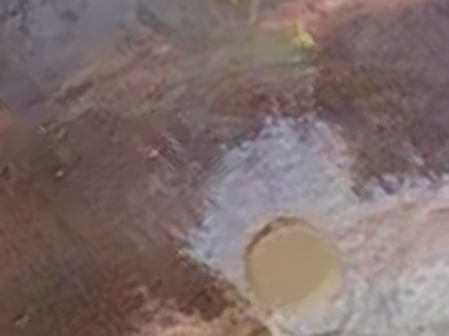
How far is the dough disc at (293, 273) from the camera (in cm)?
55.7
